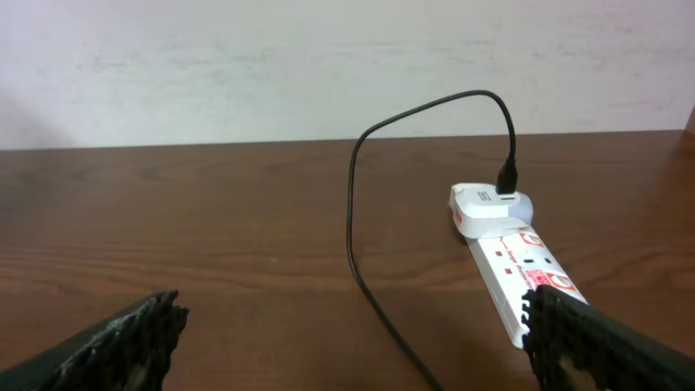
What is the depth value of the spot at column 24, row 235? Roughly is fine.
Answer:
42 centimetres
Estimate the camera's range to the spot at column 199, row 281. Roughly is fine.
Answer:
34 centimetres
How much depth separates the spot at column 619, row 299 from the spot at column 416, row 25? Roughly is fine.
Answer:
23 centimetres
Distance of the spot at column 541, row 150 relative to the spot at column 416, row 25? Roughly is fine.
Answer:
27 centimetres
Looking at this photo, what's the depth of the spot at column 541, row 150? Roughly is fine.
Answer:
54 centimetres
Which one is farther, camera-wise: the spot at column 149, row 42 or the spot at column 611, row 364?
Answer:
The spot at column 149, row 42
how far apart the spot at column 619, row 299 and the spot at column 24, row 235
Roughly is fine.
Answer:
63 centimetres
